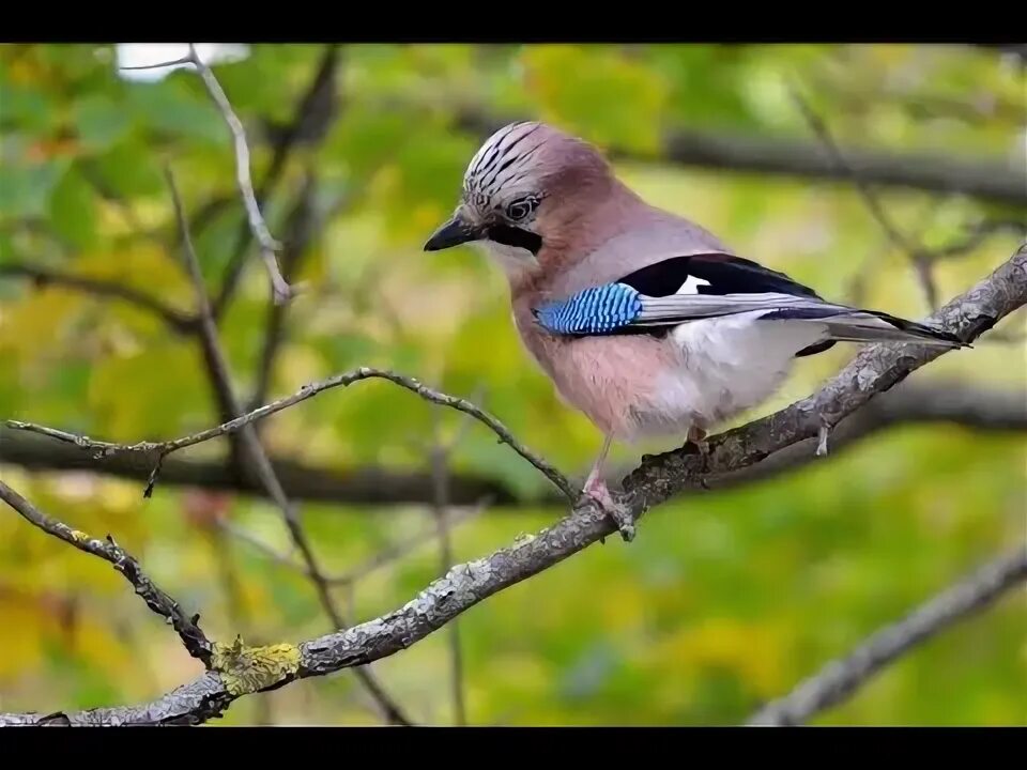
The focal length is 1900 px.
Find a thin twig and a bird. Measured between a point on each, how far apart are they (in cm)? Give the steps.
Thin twig: at (267, 468), depth ≈ 119.4 cm
Bird: at (638, 295), depth ≈ 103.3 cm
Difference in the image plane ≈ 24.4 cm
Depth difference = 119.4 - 103.3 = 16.1 cm
Distance = sqrt(difference in the image plane^2 + depth difference^2) = sqrt(24.4^2 + 16.1^2) = 29.2 cm
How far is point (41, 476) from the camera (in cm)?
124.8
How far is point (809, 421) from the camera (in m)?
1.014
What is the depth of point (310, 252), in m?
1.382
